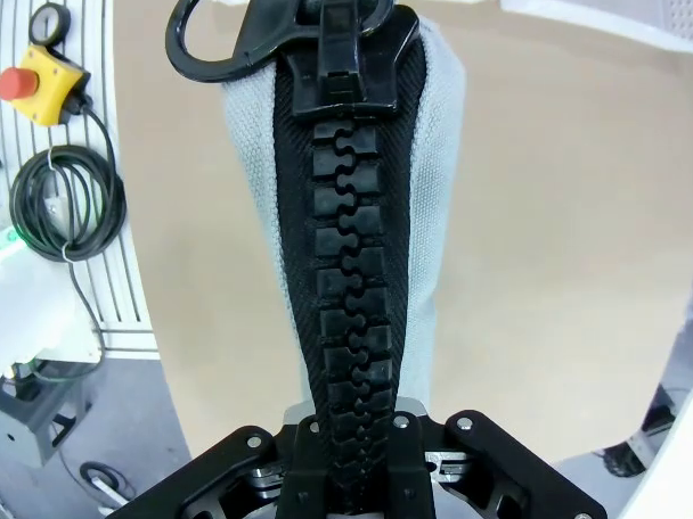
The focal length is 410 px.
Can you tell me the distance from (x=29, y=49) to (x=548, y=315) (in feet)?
2.077

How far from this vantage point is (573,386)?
409 mm

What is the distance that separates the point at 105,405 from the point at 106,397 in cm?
5.0

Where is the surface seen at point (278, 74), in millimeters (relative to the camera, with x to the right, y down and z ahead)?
(-14, -39, 80)

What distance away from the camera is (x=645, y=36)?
0.888 feet

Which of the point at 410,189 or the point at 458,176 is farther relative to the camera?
the point at 458,176

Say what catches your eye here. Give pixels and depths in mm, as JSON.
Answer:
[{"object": "chunky black zip", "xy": [349, 266], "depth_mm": 78}]

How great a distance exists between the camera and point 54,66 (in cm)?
33.5

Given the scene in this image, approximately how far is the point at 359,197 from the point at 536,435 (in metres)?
0.479

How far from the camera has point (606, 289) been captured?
36.6 cm

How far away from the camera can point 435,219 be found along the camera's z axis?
0.333ft

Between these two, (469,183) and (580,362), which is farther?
(580,362)

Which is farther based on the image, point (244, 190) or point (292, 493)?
point (244, 190)

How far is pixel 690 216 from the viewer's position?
1.117 feet

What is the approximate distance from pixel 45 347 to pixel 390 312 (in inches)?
24.22

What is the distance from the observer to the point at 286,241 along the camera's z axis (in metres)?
0.085

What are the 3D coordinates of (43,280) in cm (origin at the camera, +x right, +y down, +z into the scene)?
(-38.3, 2.6, 42.5)

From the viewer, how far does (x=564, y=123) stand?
30.7 cm
